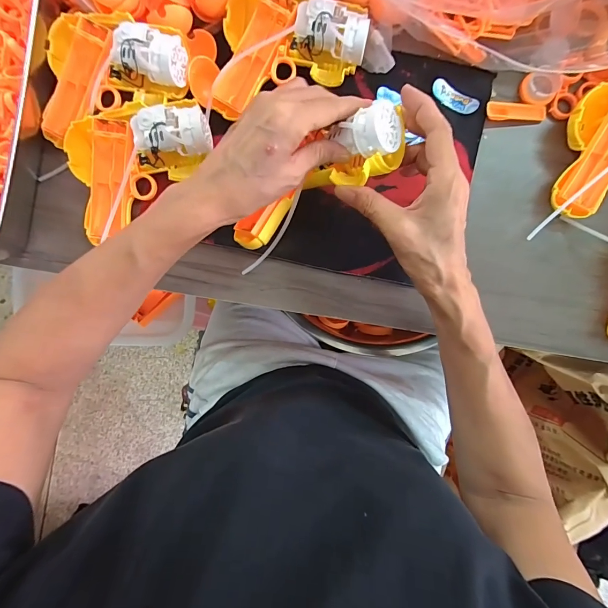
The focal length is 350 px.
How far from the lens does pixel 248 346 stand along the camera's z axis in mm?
481

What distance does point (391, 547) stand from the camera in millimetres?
186

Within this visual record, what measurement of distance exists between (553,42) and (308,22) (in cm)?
23.8

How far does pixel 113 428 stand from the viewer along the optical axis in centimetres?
105.5

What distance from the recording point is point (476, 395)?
11.06 inches

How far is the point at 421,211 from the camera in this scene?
9.99 inches

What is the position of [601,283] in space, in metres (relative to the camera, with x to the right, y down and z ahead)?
(0.298, -0.021, 0.345)

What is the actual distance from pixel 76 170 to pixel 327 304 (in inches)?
10.90

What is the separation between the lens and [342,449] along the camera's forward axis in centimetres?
26.1

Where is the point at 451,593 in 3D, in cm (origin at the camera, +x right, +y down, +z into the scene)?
(7.3, 14.3, 17.0)

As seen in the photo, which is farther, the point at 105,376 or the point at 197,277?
the point at 105,376

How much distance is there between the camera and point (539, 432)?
650mm

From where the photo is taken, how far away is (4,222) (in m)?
0.311

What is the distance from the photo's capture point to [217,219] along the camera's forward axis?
0.248 metres

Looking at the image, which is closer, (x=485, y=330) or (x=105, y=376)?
(x=485, y=330)

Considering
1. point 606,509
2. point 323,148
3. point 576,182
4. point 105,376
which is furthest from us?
point 105,376

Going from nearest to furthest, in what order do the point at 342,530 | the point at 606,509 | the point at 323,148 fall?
the point at 342,530 → the point at 323,148 → the point at 606,509

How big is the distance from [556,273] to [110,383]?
1133mm

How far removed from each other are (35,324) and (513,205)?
0.433m

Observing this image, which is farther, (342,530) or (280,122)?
(280,122)

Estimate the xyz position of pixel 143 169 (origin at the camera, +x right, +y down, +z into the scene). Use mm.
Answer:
(-153, -127, 330)

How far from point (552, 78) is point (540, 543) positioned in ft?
1.355

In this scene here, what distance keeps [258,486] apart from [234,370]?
26.5 centimetres
